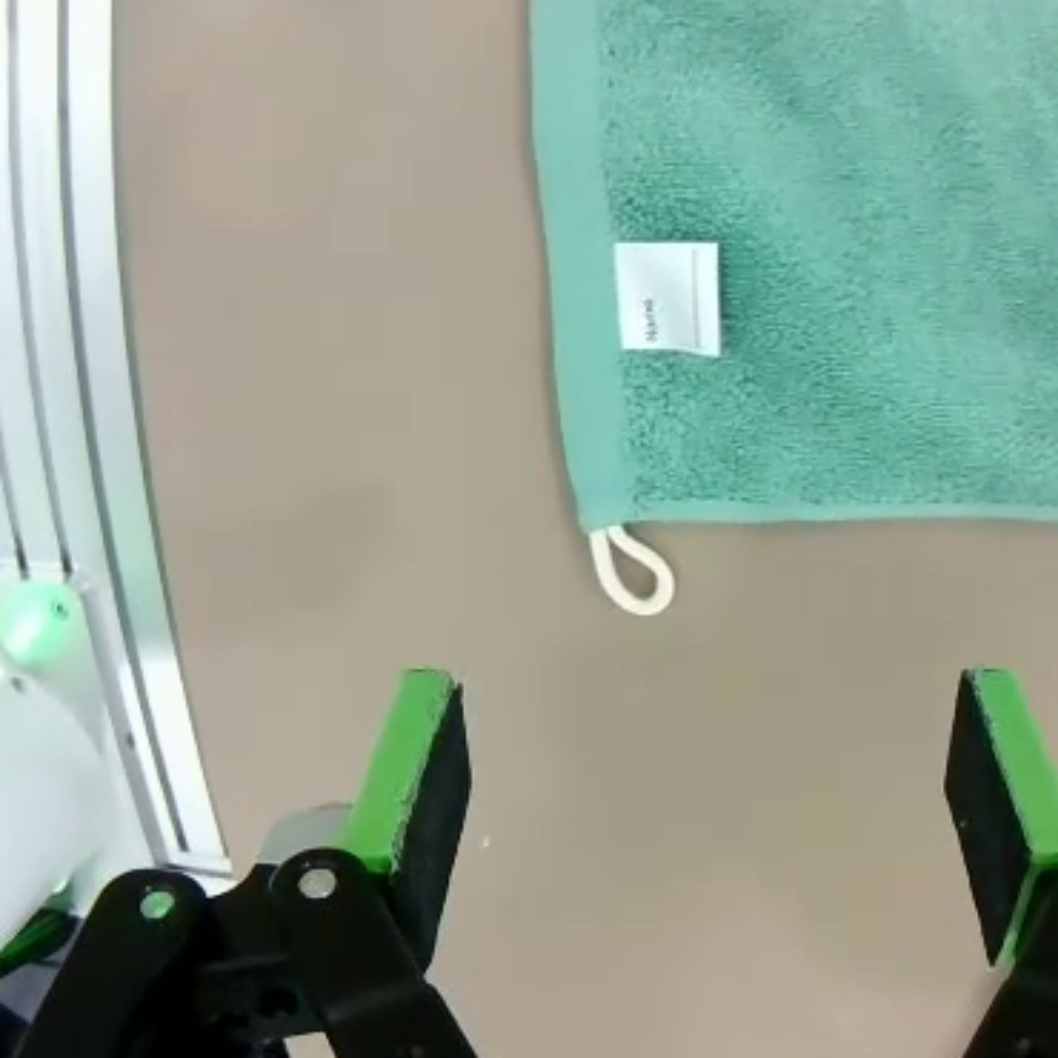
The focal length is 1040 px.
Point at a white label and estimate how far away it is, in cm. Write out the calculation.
Pixel: (667, 278)
Endpoints: (667, 244), (667, 350)
Size in pixels = 350 − 244 = 106 px
Physical size ≈ 3.0 cm
Distance = focal length × physical size ÷ size in pixels = 1040 × 3.0 ÷ 106 = 29.4 cm
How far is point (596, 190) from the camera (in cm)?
28.0
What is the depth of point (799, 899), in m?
0.363
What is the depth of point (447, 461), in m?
0.306
